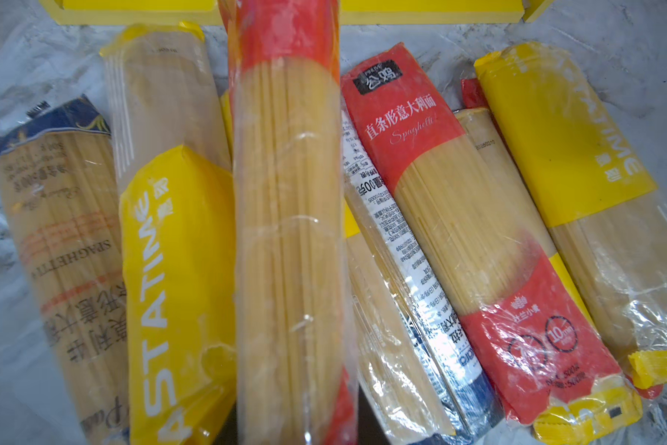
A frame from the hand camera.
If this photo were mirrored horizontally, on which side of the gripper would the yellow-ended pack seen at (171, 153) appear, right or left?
right
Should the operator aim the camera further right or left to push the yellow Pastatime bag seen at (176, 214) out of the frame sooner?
right
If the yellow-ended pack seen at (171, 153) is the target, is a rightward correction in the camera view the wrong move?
yes
